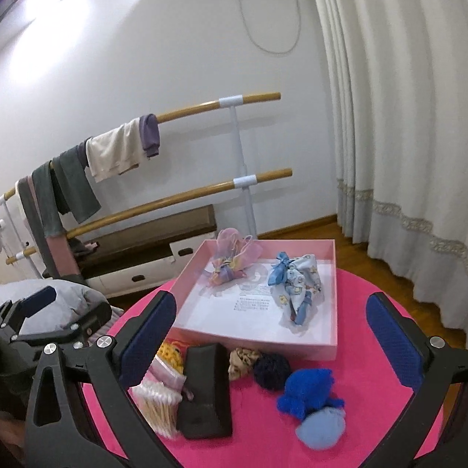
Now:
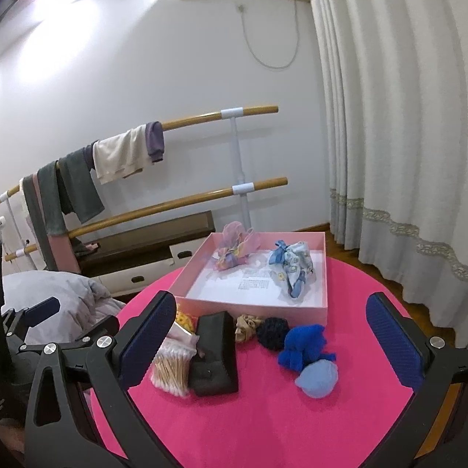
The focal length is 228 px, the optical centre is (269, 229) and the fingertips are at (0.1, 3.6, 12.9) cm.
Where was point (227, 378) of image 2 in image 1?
[218, 424]
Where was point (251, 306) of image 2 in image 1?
[247, 340]
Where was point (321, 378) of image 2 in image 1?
[326, 430]
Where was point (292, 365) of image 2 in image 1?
[292, 412]
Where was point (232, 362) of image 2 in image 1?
[225, 403]
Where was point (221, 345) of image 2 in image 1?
[212, 384]
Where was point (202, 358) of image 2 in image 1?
[191, 400]
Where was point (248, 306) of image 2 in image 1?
[243, 340]
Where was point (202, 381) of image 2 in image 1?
[192, 425]
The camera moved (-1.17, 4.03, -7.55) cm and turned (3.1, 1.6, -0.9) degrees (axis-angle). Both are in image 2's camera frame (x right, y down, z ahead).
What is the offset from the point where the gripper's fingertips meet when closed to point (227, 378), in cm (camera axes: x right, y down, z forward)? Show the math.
In image 1: (218, 424)
Lens distortion: too large to triangulate
Depth ≈ 24.3 cm
Right of the camera ≈ -5.4 cm
Down from the camera ≈ 19.1 cm
From the fingertips = (right, down, depth) - fingertips = (-5.4, 19.1, 24.3) - (0.1, 3.6, 12.9) = (-5.5, 15.5, 11.4) cm
Would the fingertips close on that exact spot? no
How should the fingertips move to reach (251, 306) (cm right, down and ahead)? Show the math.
In image 1: (247, 340)
Lens distortion: too large to triangulate
Depth ≈ 34.1 cm
Right of the camera ≈ -2.8 cm
Down from the camera ≈ 12.0 cm
From the fingertips = (right, down, depth) - fingertips = (-2.8, 12.0, 34.1) - (0.1, 3.6, 12.9) = (-2.9, 8.4, 21.2) cm
Would the fingertips close on that exact spot? no
